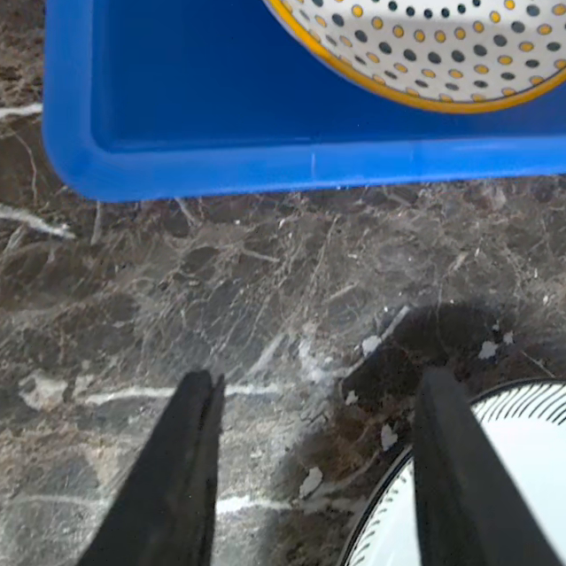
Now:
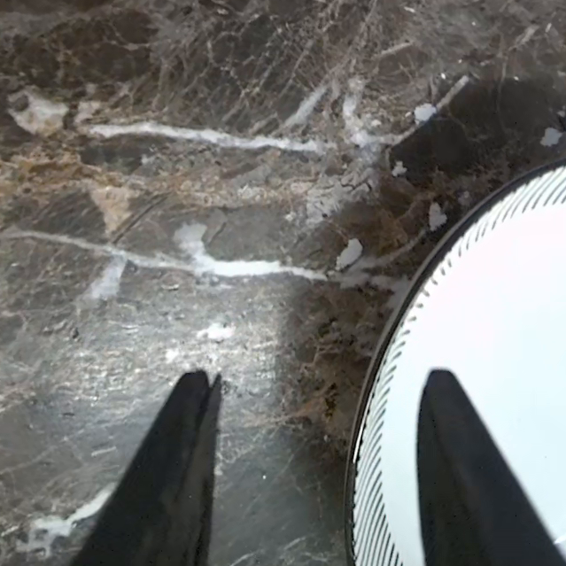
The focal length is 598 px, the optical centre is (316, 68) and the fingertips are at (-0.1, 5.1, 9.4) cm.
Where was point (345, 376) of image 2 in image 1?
out of view
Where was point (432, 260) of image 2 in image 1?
[386, 481]
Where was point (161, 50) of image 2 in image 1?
[143, 324]
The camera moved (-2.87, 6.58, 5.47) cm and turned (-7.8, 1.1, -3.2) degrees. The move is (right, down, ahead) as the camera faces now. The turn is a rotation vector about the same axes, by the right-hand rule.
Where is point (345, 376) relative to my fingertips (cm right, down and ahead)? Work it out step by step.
Same point in image 1: out of view, so can't triangulate
Estimated depth ≈ 22.7 cm
Right of the camera ≈ 1.1 cm
Down from the camera ≈ 11.0 cm
From the fingertips = (right, down, depth) − fingertips = (1.1, 11.0, 22.7) − (-0.1, 5.1, 9.4) = (1.2, 5.9, 13.3) cm
Between the fingers? no
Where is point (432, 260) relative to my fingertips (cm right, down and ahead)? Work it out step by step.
Same point in image 1: (386, 481)
Lens distortion: small, but non-square pixels can throw off triangulation
Estimated depth ≈ 19.5 cm
Right of the camera ≈ 3.8 cm
Down from the camera ≈ 5.9 cm
From the fingertips = (right, down, depth) − fingertips = (3.8, 5.9, 19.5) − (-0.1, 5.1, 9.4) = (3.9, 0.8, 10.1) cm
Between the fingers? no
